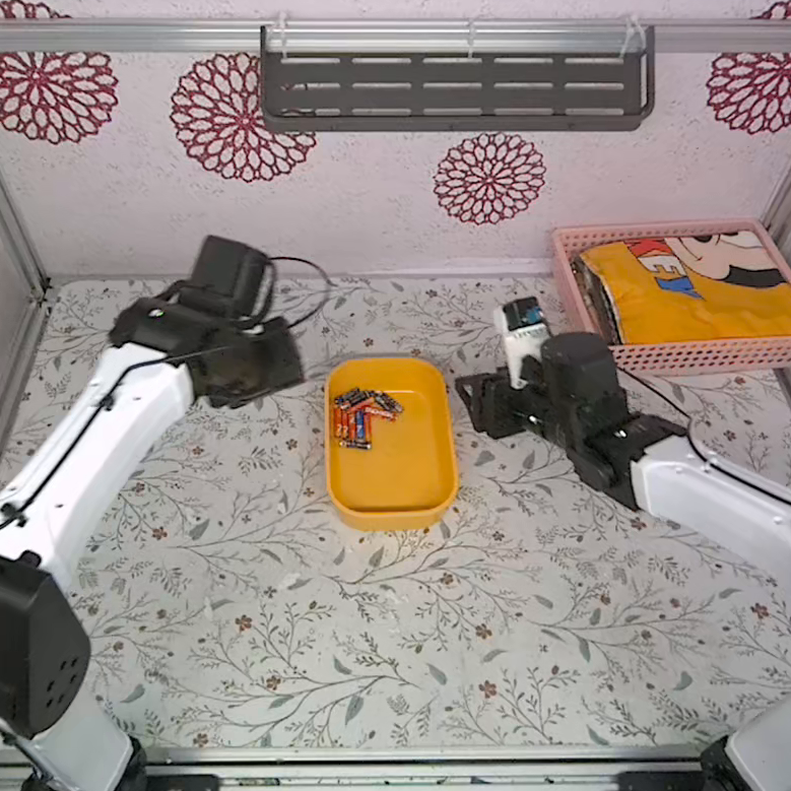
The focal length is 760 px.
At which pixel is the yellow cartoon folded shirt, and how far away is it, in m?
(688, 288), 1.122 m
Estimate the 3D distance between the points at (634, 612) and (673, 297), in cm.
45.3
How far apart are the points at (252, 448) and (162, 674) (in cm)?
30.9
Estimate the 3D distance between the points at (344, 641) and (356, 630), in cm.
1.9
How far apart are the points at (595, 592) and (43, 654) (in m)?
0.669
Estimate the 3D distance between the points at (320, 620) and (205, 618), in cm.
13.5
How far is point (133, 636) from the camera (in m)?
0.876
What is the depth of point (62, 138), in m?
1.079
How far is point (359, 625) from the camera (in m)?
0.887
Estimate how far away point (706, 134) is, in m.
1.100
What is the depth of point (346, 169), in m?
1.134
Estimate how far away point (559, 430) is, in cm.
74.1
